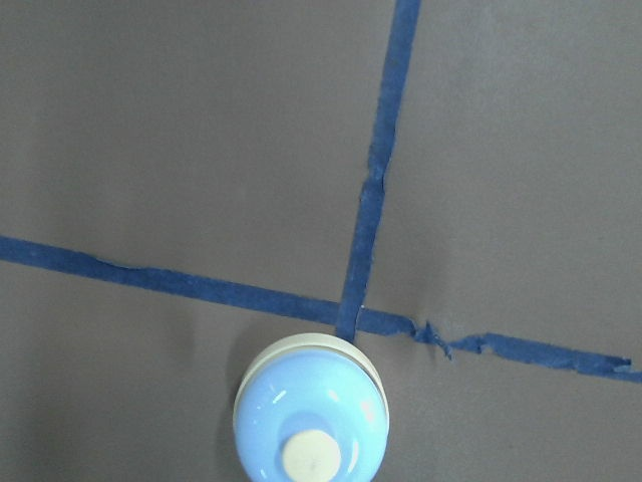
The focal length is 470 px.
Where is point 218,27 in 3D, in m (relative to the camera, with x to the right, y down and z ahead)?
(-0.047, -0.099, 0.214)

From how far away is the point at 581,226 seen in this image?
8.52 inches

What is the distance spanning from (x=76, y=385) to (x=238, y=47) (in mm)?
170

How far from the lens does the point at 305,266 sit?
0.699ft

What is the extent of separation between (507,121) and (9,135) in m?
0.228

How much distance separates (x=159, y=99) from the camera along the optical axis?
213mm

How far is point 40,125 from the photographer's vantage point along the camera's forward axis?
0.211 metres

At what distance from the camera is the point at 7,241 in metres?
0.210

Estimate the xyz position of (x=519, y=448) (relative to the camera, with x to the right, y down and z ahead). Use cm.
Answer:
(9.1, 9.4, 21.4)

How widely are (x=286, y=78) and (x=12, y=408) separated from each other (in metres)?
0.195

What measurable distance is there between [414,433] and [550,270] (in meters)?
0.098

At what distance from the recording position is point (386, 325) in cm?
21.4

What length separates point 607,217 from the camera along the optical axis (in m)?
0.217

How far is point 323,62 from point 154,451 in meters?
0.193

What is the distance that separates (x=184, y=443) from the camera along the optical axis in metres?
0.211

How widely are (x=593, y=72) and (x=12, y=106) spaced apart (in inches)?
10.58

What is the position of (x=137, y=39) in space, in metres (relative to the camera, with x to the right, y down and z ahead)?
(-0.084, -0.093, 0.213)

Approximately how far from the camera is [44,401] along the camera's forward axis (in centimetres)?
21.0
